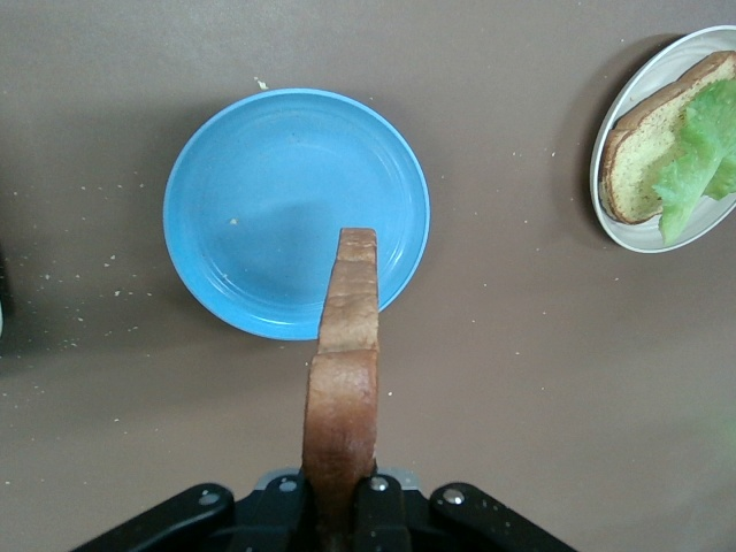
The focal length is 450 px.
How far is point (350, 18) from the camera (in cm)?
30.5
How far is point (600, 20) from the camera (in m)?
0.350
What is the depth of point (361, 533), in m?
0.090
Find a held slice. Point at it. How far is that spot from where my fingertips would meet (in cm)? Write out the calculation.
Where the fingertips would meet: pixel (344, 449), depth ≈ 16.4 cm
Held slice: pixel (342, 368), depth ≈ 12.5 cm
Ahead = object depth − fingertip depth = 12.5 − 16.4 = -3.9 cm
Right of the fingertips ≈ 0.2 cm
Down from the fingertips ≈ -3.8 cm
Distance = √(ahead² + right² + down²) = √((-3.9)² + 0.2² + (-3.8)²) = 5.4 cm
